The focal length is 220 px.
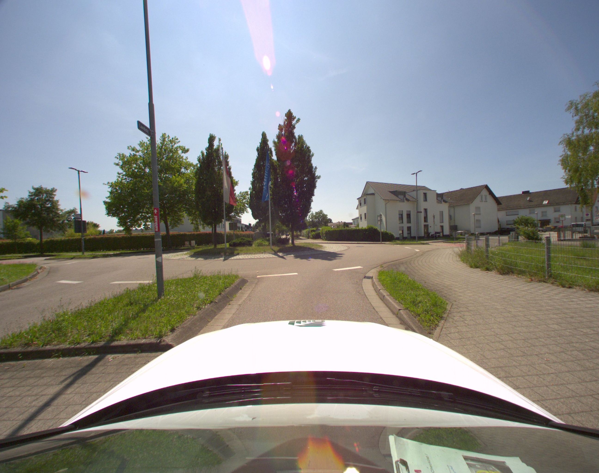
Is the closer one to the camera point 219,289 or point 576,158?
point 219,289

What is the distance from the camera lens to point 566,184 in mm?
17777

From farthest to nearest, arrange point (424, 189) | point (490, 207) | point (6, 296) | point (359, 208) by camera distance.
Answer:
point (490, 207) → point (359, 208) → point (424, 189) → point (6, 296)

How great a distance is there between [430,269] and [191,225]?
50968 mm

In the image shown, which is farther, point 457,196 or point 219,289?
point 457,196

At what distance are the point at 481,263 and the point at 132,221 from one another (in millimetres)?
37596

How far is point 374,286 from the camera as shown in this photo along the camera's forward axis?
6.47 m

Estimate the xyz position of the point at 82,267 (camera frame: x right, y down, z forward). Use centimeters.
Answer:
(-1273, 182, 1291)

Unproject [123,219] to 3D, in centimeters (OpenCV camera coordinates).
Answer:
(-2393, -202, 2978)

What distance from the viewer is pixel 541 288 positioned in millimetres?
4979

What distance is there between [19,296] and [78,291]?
1527mm

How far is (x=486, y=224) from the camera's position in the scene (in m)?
49.0

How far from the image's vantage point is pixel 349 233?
116 feet

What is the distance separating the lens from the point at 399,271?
7.49 metres

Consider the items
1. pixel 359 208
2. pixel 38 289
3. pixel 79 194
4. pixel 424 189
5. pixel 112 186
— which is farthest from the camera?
pixel 359 208

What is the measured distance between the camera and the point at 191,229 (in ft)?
163

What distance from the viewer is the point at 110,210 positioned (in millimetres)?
25217

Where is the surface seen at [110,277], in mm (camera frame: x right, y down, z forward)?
(-7991, 1749, 9288)

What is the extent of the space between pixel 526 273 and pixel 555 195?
84.0 meters

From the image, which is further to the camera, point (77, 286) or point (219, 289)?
point (77, 286)

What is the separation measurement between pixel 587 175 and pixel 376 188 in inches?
1005

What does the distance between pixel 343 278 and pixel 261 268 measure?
395 cm

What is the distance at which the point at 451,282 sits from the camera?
19.5 feet
